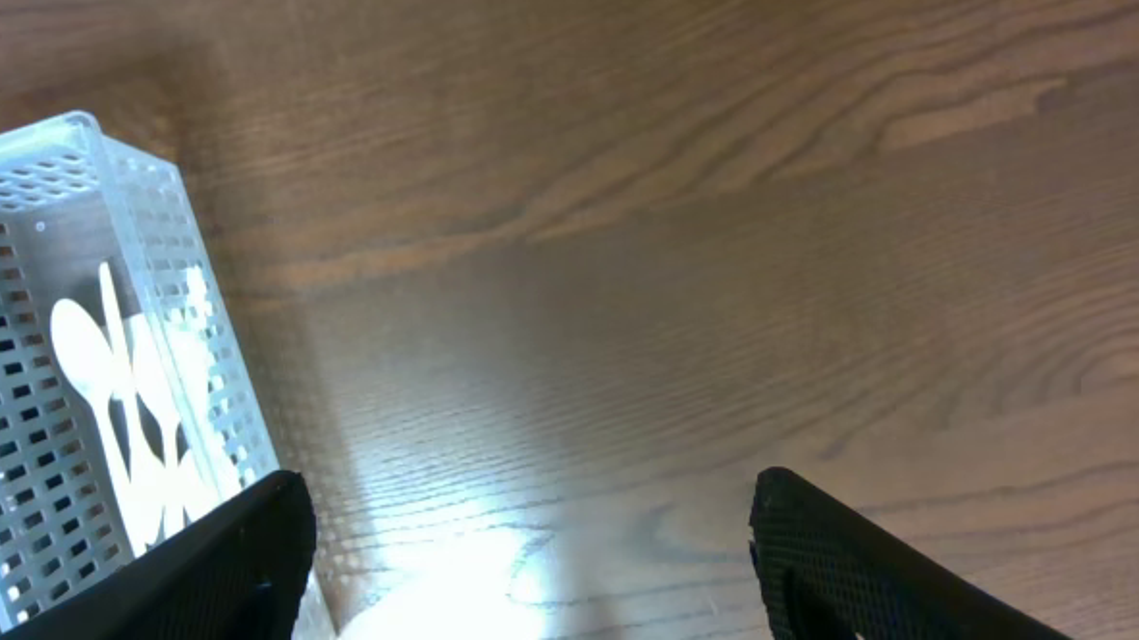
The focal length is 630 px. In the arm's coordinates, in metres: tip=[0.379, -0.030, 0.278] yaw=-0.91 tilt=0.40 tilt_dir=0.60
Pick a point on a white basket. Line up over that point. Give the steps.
White basket: at (45, 203)
Going straight down, the gripper lands at: (511, 335)
Error right in the picture ≈ -0.276 m
Error up in the picture ≈ 0.079 m
Picture right, in the arm's axes = (cos(yaw), sin(yaw)) = (cos(-0.91), sin(-0.91)) = (0.614, -0.790)
Picture up, in the arm's axes = (-sin(yaw), cos(yaw)) = (0.790, 0.614)
Move = error right × picture right + error up × picture up = -0.276 × (0.614, -0.790) + 0.079 × (0.790, 0.614) = (-0.107, 0.267) m
Target = tip + move = (0.379, -0.030) + (-0.107, 0.267) = (0.272, 0.237) m
Length of the move = √((-0.107)² + 0.267²) = 0.288 m
Lined up to begin with (within 0.02 m)? 0.288 ≥ 0.02, so no
